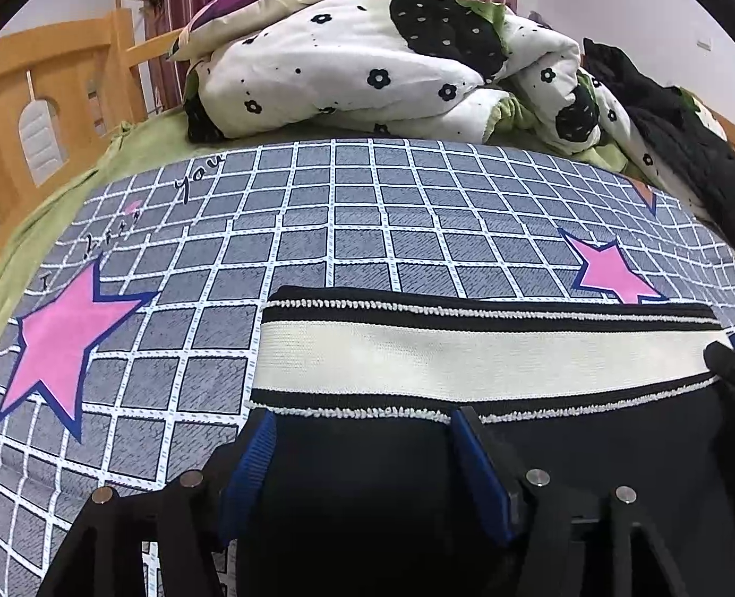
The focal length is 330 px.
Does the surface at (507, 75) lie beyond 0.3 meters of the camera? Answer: yes
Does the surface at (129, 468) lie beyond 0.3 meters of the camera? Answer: no
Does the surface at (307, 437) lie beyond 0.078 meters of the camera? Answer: yes
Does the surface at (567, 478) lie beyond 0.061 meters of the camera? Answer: yes
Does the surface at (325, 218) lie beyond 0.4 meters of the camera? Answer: no
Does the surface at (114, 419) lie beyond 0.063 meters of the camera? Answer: yes
